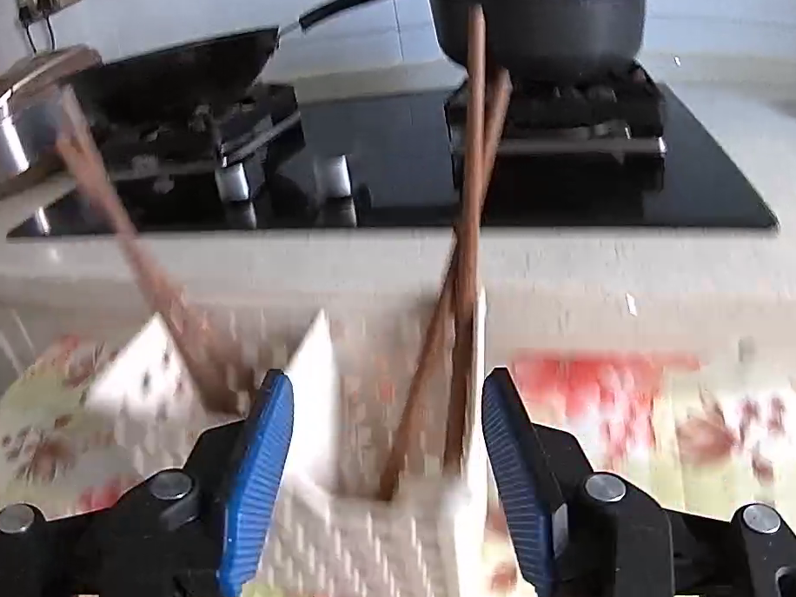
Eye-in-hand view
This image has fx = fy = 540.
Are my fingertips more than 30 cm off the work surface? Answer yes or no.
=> No
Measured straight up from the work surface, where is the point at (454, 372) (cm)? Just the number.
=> 12.1
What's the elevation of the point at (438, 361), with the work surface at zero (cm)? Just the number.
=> 12.3
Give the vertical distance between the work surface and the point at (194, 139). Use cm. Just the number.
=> 13.8
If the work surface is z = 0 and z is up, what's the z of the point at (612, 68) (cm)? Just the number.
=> 17.1
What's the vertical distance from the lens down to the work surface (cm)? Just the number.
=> 26.8
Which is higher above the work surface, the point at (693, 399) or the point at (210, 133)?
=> point at (210, 133)
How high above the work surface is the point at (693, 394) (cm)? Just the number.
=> 0.0
